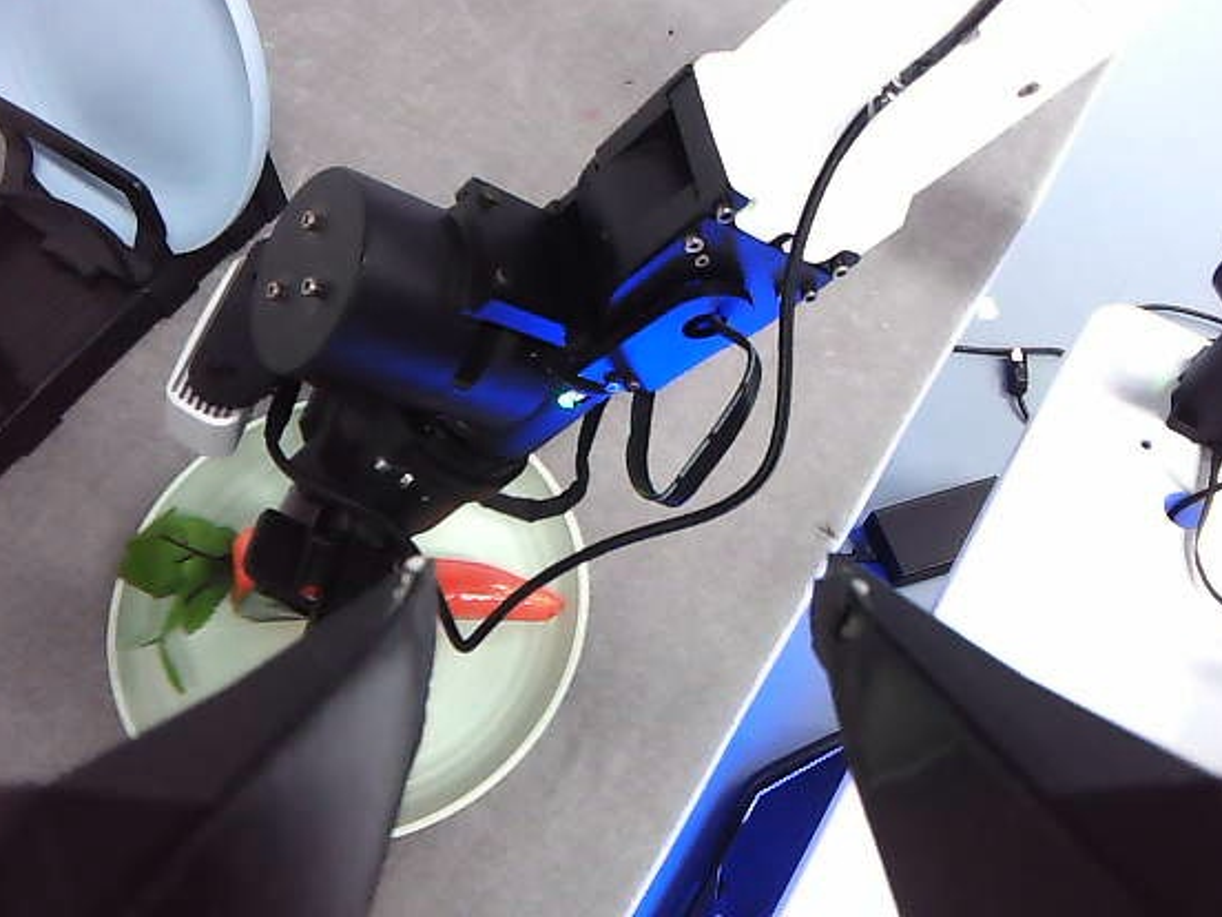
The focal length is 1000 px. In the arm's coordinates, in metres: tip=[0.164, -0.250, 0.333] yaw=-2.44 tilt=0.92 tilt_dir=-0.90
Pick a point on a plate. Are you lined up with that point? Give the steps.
Plate: at (492, 705)
Going straight down, the gripper lands at: (606, 884)
Offset right in the picture ≈ -0.050 m
Offset up in the picture ≈ 0.068 m
Picture right, in the arm's axes = (cos(yaw), sin(yaw)) = (cos(-2.44), sin(-2.44)) = (-0.764, -0.645)
Picture up, in the arm's axes = (-sin(yaw), cos(yaw)) = (0.645, -0.764)
Move = offset right × picture right + offset up × picture up = -0.050 × (-0.764, -0.645) + 0.068 × (0.645, -0.764) = (0.082, -0.020) m
Goal = tip + move = (0.164, -0.250) + (0.082, -0.020) = (0.246, -0.270) m
Length of the move = √(0.082² + (-0.020)²) = 0.084 m
Lined up (within 0.02 m)? 0.084 ≥ 0.02, so no
